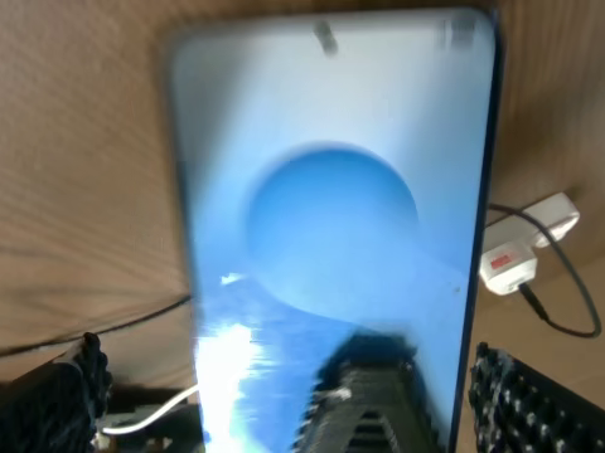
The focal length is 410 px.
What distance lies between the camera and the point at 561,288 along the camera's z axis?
29.22 inches

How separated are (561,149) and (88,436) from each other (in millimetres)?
352

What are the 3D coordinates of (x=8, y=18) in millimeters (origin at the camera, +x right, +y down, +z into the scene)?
(-89, -63, 121)

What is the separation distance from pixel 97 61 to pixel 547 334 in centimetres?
80.7

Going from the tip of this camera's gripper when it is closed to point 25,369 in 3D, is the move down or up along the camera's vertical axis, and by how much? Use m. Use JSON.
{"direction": "down", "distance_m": 0.088}

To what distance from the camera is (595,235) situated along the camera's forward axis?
594mm

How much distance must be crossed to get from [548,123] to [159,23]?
0.845 ft

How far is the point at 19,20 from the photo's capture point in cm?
12.2

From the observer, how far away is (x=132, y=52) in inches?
5.61

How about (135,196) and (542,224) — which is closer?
(135,196)

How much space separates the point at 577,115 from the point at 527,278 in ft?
0.553

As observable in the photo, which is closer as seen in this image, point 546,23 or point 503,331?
point 546,23

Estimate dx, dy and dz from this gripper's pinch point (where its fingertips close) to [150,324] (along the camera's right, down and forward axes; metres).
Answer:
(-0.126, 0.049, 0.249)

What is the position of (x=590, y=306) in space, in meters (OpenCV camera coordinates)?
(0.499, 0.139, 0.715)

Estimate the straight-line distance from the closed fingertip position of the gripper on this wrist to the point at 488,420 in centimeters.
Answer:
4.8

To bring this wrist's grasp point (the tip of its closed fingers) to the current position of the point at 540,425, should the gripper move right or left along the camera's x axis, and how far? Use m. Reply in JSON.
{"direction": "right", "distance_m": 0.048}

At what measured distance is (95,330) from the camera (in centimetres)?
32.1

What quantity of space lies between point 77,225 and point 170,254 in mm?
64

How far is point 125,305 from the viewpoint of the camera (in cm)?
30.2

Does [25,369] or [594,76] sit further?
[25,369]

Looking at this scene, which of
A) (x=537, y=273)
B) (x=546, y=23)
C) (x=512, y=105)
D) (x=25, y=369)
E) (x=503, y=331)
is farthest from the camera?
(x=503, y=331)

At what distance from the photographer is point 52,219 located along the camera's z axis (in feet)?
0.655

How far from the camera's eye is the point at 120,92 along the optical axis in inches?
6.07

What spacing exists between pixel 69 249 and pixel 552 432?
232 mm

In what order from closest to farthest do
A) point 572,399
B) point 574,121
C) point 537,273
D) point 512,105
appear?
point 572,399, point 512,105, point 574,121, point 537,273

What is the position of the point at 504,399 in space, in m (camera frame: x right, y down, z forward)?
(0.043, 0.037, 0.088)

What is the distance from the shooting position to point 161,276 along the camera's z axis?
0.929ft
